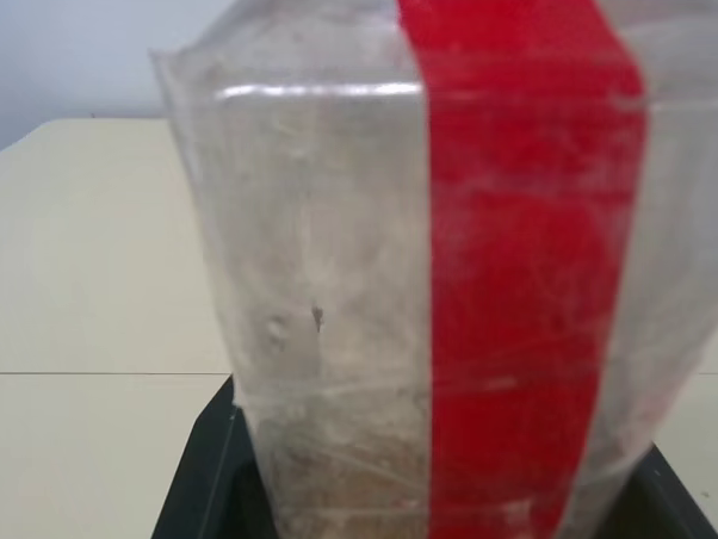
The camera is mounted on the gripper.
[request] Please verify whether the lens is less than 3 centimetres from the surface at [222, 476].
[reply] Nope
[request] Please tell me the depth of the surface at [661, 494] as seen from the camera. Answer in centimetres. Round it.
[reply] 6
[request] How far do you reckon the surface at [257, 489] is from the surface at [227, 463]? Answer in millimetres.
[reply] 5
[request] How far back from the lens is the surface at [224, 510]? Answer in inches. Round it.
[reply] 2
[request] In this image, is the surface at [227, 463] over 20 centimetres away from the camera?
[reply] Nope
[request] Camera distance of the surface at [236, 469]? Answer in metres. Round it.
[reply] 0.06
